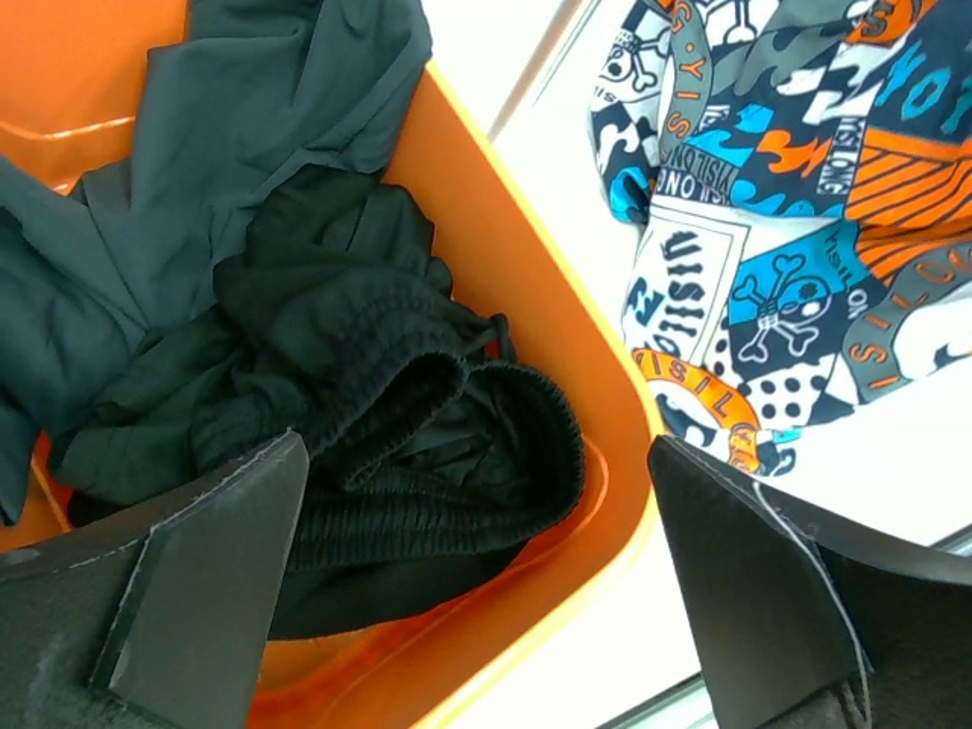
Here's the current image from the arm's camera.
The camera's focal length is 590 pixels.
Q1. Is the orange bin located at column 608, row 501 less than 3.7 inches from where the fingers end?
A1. no

